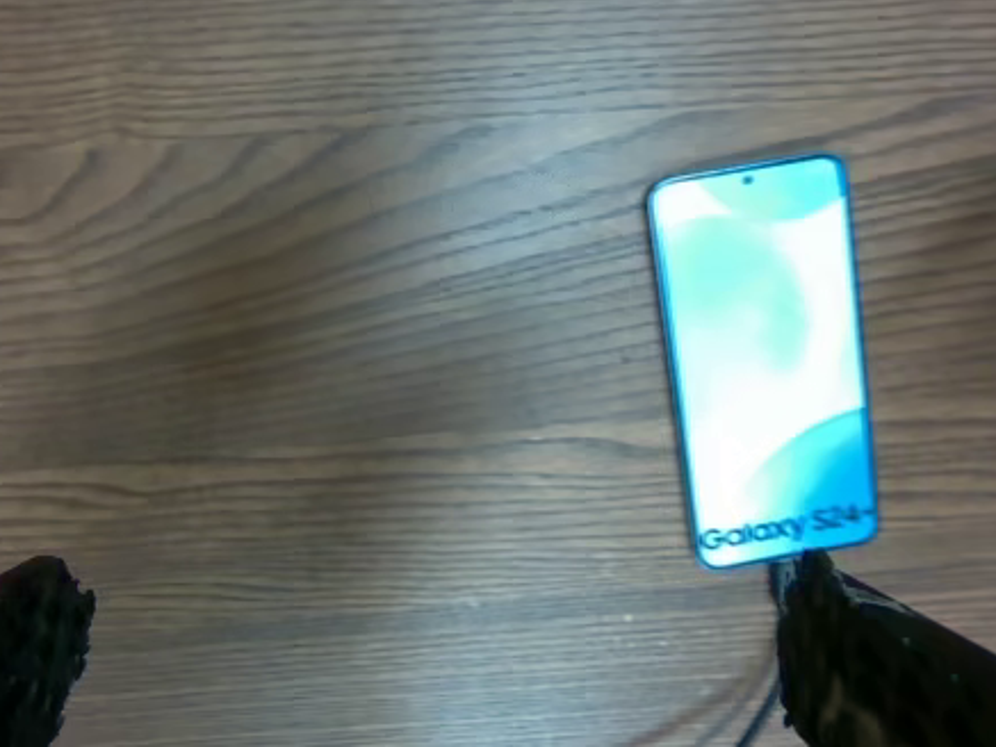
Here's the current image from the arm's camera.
Prompt: Say whether the phone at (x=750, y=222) is less than 10 centimetres from the pincer tips.
(A) Yes
(B) No
Response: B

